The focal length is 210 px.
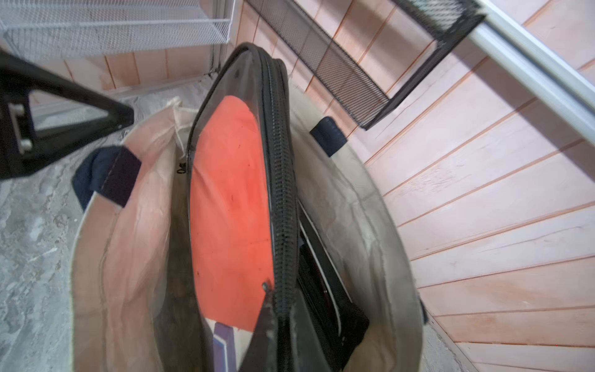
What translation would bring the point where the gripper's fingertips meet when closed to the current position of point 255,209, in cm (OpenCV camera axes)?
(-2.0, -3.6, 3.0)

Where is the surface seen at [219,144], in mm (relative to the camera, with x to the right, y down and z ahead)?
(-54, -30, 168)

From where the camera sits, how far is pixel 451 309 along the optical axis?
17.86 inches

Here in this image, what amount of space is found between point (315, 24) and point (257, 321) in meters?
0.45

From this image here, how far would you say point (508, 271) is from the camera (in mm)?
349

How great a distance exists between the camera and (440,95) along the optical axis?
325mm

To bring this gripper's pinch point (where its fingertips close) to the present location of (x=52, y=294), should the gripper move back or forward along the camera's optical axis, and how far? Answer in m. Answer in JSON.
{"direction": "forward", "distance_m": 0.183}

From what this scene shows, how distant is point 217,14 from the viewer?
0.47 meters

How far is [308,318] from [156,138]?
0.20m

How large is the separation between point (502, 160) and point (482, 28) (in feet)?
0.57

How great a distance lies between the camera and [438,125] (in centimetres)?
34.2

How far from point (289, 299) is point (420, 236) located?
18.24 inches

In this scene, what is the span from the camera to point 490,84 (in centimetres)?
28.2

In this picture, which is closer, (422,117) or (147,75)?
(422,117)

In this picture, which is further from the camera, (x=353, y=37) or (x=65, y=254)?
(x=353, y=37)

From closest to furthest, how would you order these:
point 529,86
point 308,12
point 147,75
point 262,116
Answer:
point 262,116 < point 529,86 < point 308,12 < point 147,75

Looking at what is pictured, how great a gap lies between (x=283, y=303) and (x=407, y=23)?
0.42m

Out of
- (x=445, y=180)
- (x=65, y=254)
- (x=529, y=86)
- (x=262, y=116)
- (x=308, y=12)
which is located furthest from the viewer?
(x=308, y=12)

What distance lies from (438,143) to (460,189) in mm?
83

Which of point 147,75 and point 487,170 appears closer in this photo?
point 487,170

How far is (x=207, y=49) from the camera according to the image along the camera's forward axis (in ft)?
1.79

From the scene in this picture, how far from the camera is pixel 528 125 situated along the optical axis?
0.892 feet

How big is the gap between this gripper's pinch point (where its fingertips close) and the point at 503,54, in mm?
344

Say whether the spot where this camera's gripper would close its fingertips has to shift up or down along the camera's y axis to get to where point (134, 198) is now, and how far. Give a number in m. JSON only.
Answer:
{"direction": "up", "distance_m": 0.039}

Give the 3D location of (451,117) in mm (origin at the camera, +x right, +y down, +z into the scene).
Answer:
(259, -98, 325)

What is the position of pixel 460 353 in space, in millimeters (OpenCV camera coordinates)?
(368, 335, 441)

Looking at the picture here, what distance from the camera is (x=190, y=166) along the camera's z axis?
0.23 metres
